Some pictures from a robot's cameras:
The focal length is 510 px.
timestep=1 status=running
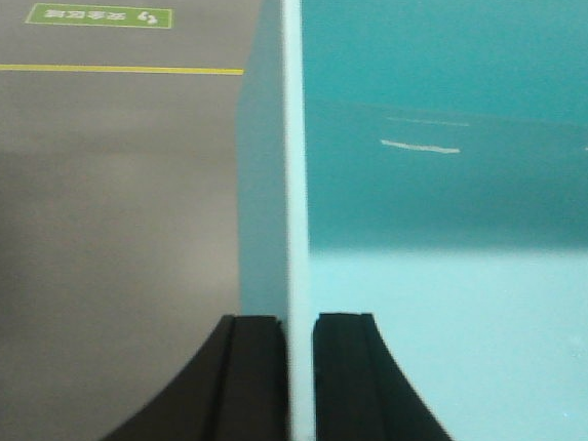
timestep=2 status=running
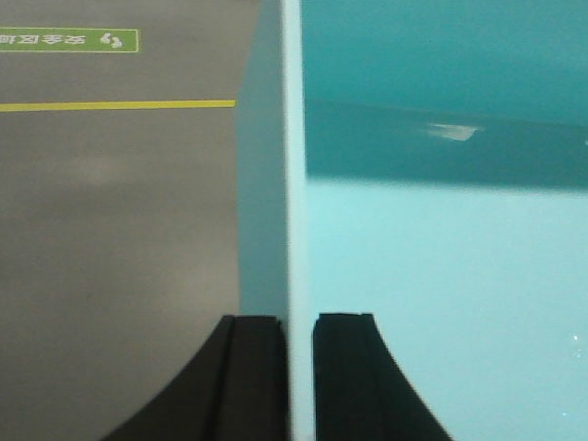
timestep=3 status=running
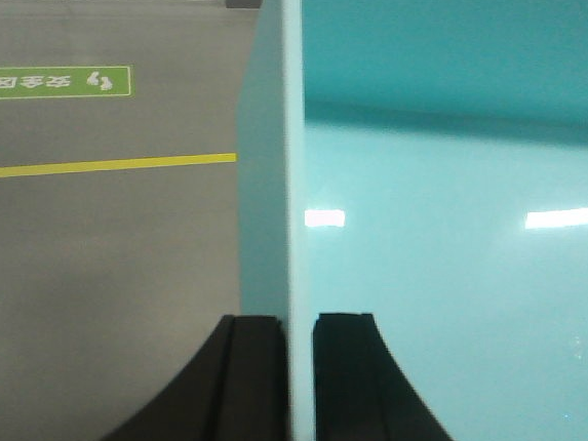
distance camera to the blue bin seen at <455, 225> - 23.5 cm
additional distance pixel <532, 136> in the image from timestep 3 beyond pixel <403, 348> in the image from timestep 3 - 4.2 cm
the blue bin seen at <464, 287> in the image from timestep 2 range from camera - 23.7 cm
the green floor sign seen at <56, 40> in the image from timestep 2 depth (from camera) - 243.1 cm
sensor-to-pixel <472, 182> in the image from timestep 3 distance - 24.2 cm
